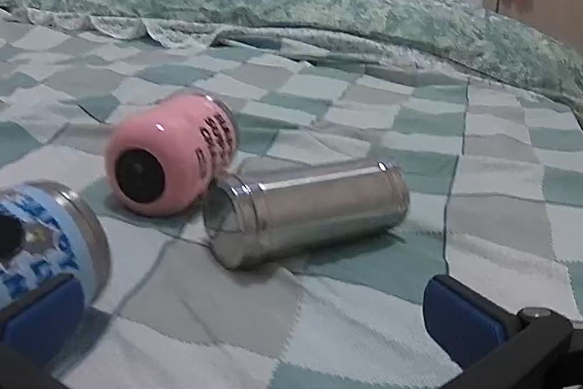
- If the picture stays fixed, which way must the frame move to put the pink cup in the centre, right or left?
- Left.
- Suppose the planner mirrors the frame horizontally. Which side, right or left, holds the pink cup?
- Right.
